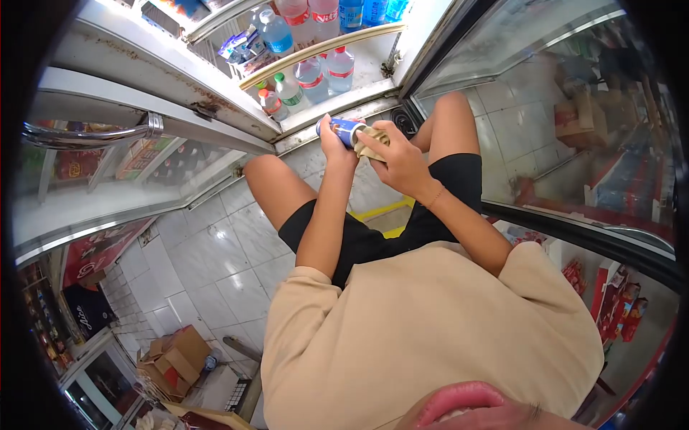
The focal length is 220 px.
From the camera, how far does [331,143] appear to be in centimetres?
41.2

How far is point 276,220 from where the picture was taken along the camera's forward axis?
0.467m

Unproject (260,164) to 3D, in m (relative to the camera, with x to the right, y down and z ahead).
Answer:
(-0.204, -0.117, 0.447)

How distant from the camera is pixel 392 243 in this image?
0.500 m

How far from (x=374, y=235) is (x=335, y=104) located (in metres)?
0.560

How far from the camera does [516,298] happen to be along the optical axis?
0.221m

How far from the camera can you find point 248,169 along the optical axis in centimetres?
45.8

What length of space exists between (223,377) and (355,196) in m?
1.779

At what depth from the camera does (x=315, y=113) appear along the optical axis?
78.5cm

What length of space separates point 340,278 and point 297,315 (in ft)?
0.473

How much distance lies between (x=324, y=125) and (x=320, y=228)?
21.2 cm

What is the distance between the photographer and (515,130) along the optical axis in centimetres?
103.4

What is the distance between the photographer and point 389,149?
1.185ft

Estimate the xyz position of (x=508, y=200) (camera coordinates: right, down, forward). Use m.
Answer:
(0.883, -0.096, 1.034)

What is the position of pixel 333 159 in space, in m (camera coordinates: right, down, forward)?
(-0.037, -0.111, 0.410)

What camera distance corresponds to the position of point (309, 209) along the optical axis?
17.17 inches
